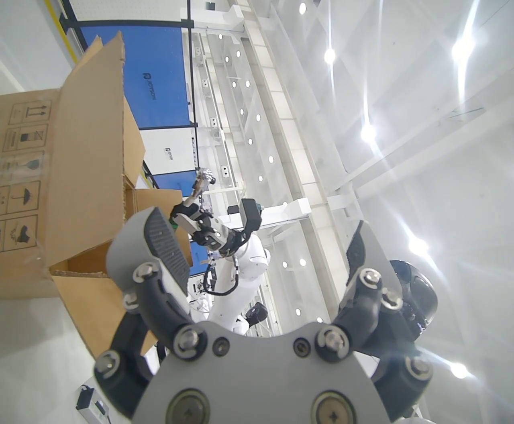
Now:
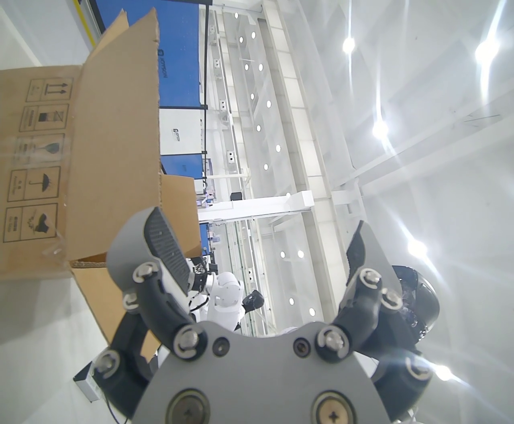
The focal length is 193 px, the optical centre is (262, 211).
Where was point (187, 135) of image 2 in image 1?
[180, 153]
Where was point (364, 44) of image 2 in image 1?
[345, 54]
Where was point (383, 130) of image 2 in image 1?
[371, 134]
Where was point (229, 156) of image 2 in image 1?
[224, 171]
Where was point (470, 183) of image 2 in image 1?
[461, 176]
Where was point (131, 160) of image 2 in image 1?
[101, 167]
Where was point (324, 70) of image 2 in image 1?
[308, 81]
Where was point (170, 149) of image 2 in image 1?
[164, 167]
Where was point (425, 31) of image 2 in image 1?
[402, 35]
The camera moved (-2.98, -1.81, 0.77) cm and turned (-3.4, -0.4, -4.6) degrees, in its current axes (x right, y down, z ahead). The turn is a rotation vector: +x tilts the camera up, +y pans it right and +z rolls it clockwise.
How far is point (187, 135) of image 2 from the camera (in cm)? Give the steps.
In image 1: (180, 153)
Lens distortion: small
Without the rotation = (180, 153) rotated by (3.4, 0.4, 4.6) degrees = (185, 134)
Shift in x = 185 − 187 = -2 px, too small to triangulate
Estimated depth ≈ 339.7 cm
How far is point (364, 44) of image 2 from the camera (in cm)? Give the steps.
In image 1: (345, 54)
Lens distortion: too large to triangulate
Estimated depth ≈ 387.1 cm
